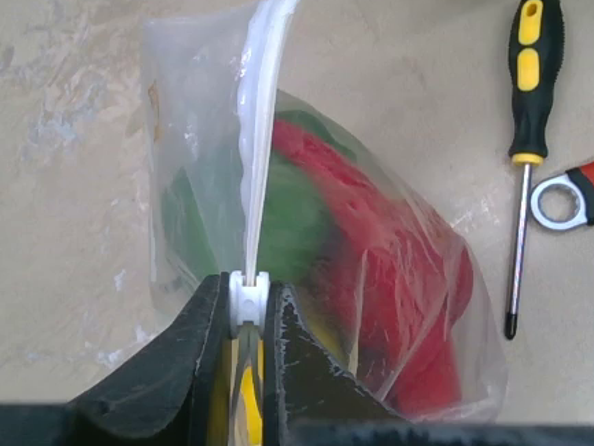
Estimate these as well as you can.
The spot at pixel [452, 65] appears at a camera distance of 0.369 m.
The distance of the spot at pixel [335, 375] from the spot at pixel [67, 96] is about 0.381 m.
The spot at pixel [335, 375] appears at a camera distance of 0.087 m.
From the viewpoint of this photo, the spot at pixel [497, 173] is 0.355 m away.
The spot at pixel [152, 325] lies at roughly 0.375 m from the camera.
The distance of the spot at pixel [432, 28] from the spot at pixel [497, 173] is about 0.102 m.
The camera sees the spot at pixel [67, 96] at a depth of 0.410 m.
The camera's distance to the spot at pixel [432, 28] comes out to 0.375 m.
